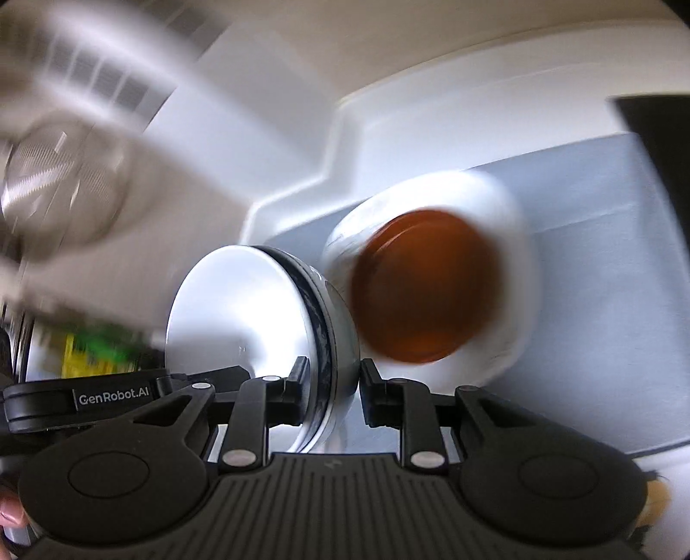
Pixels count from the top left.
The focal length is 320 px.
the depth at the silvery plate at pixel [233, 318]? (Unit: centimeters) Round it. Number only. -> 18
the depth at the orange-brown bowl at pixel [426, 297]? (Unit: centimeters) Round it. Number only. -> 28
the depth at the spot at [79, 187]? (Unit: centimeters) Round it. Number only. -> 24
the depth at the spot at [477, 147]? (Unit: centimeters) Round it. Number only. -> 31
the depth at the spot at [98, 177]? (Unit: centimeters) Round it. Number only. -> 26
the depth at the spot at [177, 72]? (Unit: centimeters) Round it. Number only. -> 24
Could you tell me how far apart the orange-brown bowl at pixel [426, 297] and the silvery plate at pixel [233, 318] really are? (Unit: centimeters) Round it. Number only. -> 18
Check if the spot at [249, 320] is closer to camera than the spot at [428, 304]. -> yes
